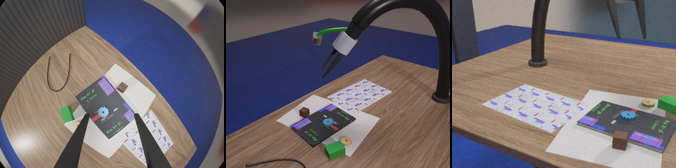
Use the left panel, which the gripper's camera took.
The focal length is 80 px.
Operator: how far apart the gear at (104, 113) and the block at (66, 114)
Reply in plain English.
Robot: As the crow flies, the gear at (104, 113) to the block at (66, 114) is 0.162 m.
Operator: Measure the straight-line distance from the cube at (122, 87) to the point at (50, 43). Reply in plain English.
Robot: As the crow flies, the cube at (122, 87) to the point at (50, 43) is 0.514 m.
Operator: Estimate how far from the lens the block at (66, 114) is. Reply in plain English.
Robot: The image puts the block at (66, 114) at a depth of 0.308 m.
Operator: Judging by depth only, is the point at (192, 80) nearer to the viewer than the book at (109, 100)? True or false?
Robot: false
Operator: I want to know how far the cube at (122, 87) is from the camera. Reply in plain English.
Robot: The cube at (122, 87) is at a depth of 0.355 m.
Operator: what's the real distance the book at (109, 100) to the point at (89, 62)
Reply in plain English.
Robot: Taking depth into account, the book at (109, 100) and the point at (89, 62) are 0.210 m apart.
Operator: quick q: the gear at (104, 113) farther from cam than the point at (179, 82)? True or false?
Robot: false
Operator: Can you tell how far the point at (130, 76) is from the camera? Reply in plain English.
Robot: From the viewpoint of this photo, the point at (130, 76) is 0.409 m away.
